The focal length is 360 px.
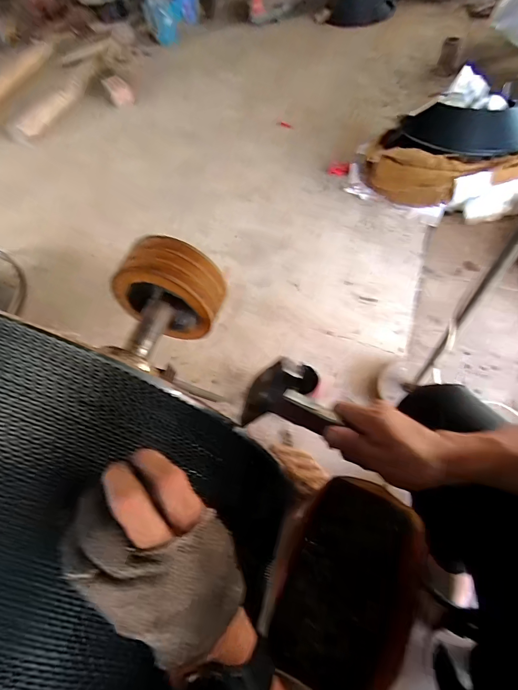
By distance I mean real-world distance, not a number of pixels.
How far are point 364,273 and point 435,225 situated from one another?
338mm

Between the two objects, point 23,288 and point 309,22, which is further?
point 309,22

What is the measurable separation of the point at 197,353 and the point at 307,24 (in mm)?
2325

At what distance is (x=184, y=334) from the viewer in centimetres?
72.7

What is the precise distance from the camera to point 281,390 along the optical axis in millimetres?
329

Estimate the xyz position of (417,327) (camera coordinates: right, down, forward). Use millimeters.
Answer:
(468, -50, 1069)

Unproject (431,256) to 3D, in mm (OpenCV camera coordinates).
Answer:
(571, -294, 1205)

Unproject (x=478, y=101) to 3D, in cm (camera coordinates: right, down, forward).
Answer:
(75.2, -83.5, 124.2)

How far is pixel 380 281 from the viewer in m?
1.173

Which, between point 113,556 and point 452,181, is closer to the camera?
point 113,556

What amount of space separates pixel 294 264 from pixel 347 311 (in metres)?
0.262

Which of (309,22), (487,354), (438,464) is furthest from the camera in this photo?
(309,22)

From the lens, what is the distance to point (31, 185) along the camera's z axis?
161.9cm

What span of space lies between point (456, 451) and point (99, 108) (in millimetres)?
2440

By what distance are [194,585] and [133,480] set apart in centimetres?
7.2

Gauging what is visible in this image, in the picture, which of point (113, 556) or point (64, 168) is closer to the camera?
point (113, 556)

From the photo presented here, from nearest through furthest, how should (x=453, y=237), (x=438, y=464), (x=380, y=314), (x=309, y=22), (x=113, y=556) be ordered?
(x=113, y=556) → (x=438, y=464) → (x=380, y=314) → (x=453, y=237) → (x=309, y=22)

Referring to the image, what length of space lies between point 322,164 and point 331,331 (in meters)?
0.937

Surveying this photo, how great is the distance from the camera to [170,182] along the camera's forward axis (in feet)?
5.435

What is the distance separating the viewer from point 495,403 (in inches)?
34.69

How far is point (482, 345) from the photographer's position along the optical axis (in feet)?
3.265

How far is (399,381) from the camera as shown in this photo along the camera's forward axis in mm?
952

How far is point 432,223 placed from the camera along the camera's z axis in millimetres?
1283
